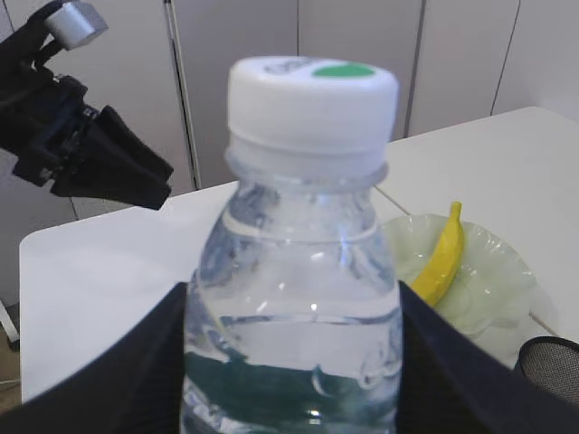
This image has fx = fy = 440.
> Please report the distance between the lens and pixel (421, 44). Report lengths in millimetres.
Pixel (421, 44) sits about 1562 millimetres away.
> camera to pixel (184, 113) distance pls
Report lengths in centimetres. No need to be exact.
Around 138 centimetres.
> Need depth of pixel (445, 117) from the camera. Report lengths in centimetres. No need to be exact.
157 centimetres.
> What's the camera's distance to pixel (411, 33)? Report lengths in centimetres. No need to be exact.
Pixel (411, 33) sits about 153 centimetres away.
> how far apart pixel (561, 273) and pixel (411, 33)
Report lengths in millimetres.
I get 1113 millimetres.
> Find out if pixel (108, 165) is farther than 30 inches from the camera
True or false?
False.
